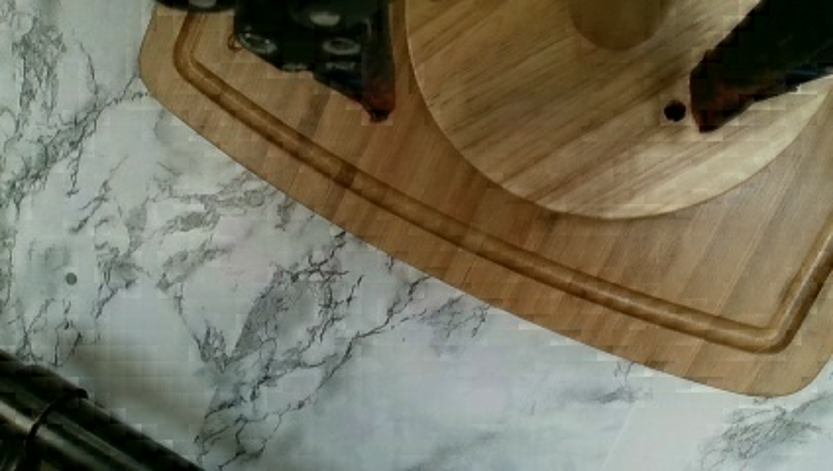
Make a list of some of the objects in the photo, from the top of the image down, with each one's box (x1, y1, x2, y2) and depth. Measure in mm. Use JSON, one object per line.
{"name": "wooden cutting board", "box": [407, 0, 833, 218], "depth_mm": 203}
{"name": "wooden cutting board", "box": [141, 4, 833, 396], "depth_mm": 221}

